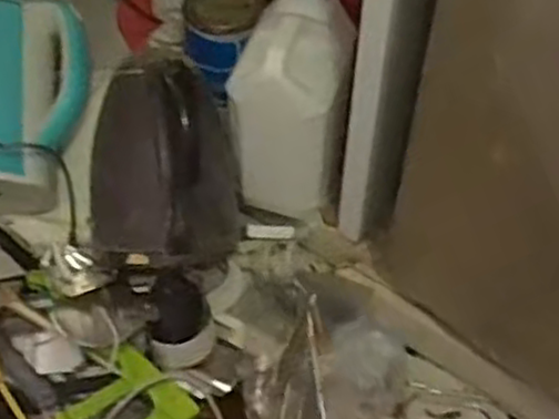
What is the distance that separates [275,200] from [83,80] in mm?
262

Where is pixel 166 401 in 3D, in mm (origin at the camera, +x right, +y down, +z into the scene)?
(-106, 179, 740)

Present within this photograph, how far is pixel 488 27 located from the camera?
1.734 feet

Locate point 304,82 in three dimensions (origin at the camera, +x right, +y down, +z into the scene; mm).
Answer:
(23, -122, 766)

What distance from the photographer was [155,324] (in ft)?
2.630

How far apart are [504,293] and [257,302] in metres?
0.285

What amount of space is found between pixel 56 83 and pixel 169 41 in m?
0.188

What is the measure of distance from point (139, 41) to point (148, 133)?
1.160ft

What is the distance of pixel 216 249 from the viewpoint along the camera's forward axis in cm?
83.2

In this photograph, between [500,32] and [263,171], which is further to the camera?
[263,171]

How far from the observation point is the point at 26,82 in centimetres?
88.9

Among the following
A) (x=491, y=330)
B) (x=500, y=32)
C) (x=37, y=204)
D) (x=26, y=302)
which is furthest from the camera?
(x=37, y=204)

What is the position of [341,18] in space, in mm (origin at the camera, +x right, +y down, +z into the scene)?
(60, -190, 795)

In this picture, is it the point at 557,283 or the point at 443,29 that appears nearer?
the point at 443,29

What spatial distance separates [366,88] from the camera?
694 mm

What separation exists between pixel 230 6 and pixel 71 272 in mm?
361

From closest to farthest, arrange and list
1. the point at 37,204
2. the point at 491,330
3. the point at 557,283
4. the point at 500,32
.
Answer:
the point at 500,32 < the point at 557,283 < the point at 491,330 < the point at 37,204

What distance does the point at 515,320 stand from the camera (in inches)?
27.98

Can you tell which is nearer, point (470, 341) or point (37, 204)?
point (470, 341)

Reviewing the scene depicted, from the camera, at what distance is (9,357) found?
0.767m

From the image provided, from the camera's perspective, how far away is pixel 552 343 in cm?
68.0

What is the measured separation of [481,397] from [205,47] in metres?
0.510

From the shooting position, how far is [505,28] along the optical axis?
51.8 centimetres
